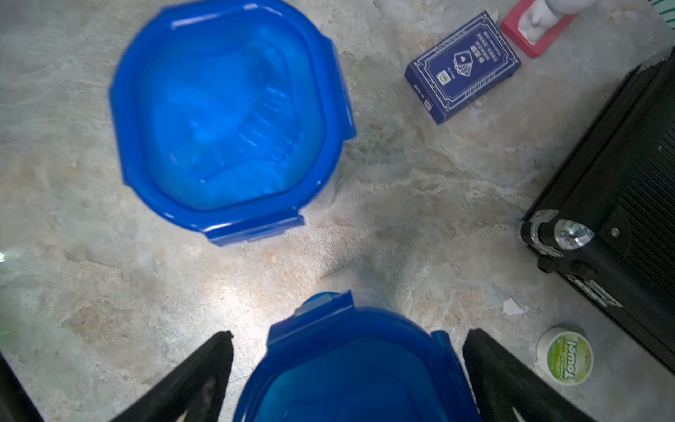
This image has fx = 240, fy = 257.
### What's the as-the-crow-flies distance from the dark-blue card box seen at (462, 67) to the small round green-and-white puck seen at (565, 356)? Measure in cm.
26.8 centimetres.

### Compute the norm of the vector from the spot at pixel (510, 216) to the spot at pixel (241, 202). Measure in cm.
24.8 centimetres.

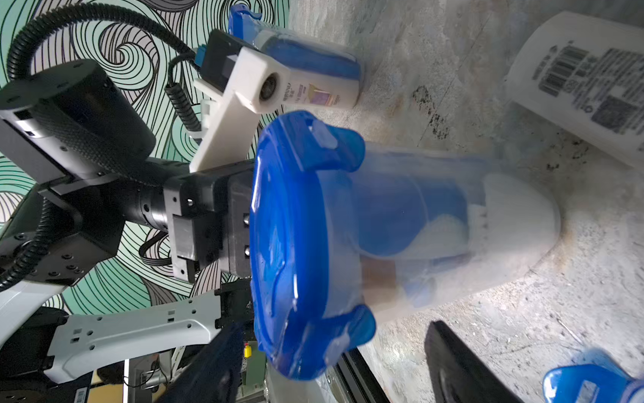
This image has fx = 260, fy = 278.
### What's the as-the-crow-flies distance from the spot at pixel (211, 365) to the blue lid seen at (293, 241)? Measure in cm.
4.3 centimetres.

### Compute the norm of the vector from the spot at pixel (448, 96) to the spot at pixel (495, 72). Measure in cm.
3.6 centimetres.

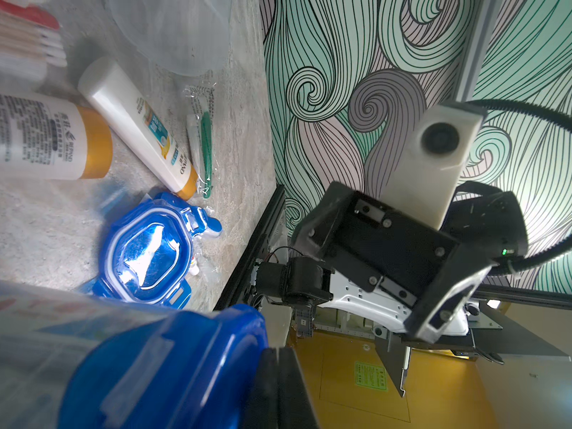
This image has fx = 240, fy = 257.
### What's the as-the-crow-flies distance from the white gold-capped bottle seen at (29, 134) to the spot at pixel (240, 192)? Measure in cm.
30.6 centimetres.

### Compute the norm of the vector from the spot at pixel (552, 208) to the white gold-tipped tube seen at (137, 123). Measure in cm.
90.3 centimetres.

